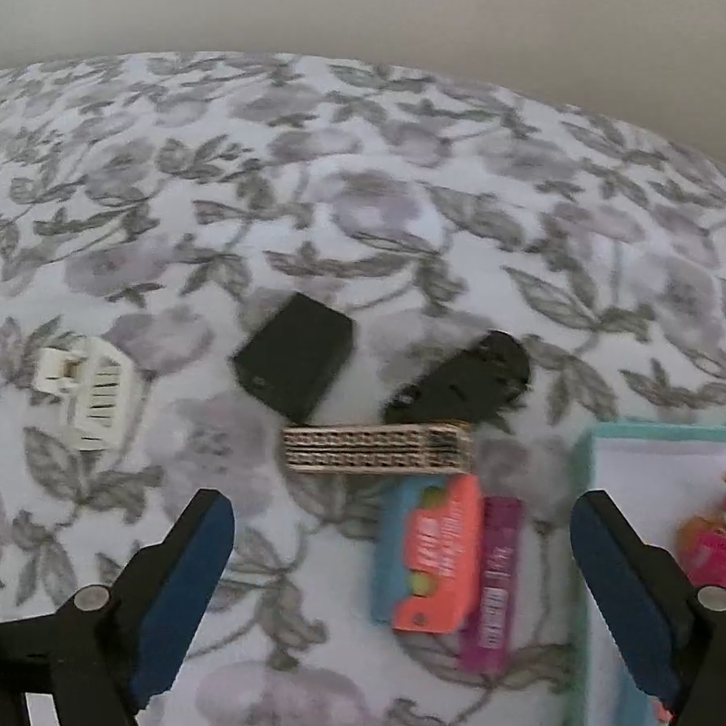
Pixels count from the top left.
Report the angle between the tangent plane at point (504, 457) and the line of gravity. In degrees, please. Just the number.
90
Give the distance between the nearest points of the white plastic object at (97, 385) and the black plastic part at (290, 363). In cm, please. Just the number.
5.9
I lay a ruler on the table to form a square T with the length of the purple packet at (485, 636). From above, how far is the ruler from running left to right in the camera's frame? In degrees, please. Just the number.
11
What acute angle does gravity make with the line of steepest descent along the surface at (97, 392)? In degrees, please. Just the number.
12
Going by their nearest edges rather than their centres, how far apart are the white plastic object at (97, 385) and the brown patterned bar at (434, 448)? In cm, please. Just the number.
8.4
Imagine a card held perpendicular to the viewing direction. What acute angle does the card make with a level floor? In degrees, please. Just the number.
29
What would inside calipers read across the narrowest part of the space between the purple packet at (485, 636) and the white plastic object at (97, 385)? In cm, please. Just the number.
17.3
